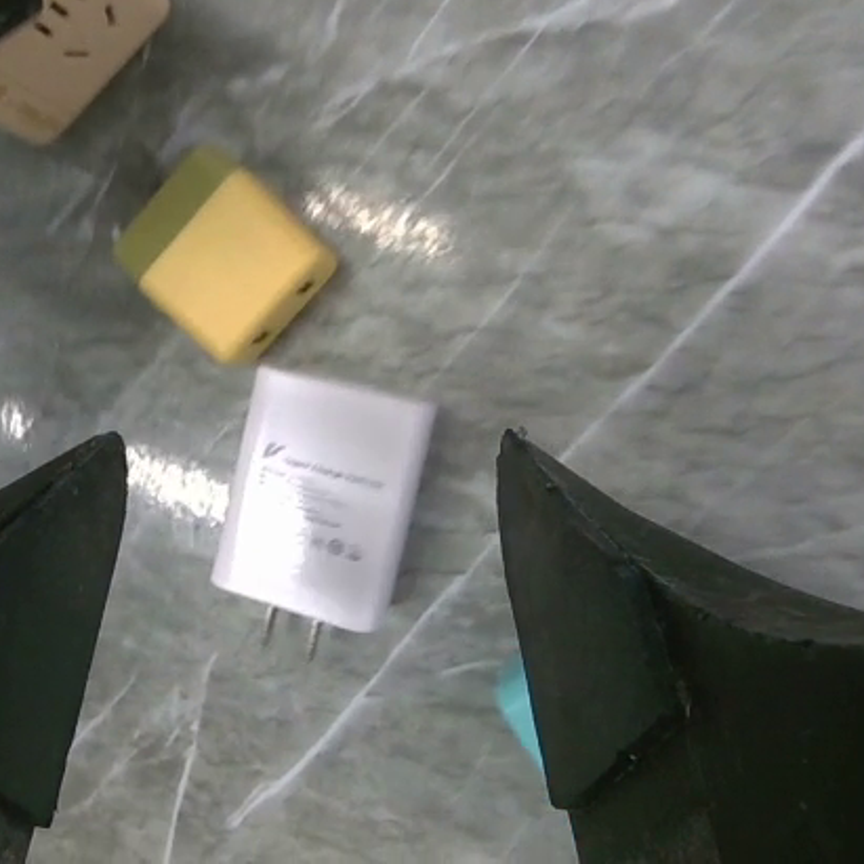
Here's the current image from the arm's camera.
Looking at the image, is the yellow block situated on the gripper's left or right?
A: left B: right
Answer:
A
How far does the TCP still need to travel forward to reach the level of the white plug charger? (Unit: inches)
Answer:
0.9 inches.
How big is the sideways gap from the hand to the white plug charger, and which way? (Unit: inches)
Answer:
Right 0.1 inches.
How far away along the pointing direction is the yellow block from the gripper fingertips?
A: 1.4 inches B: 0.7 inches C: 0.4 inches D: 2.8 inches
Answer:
D
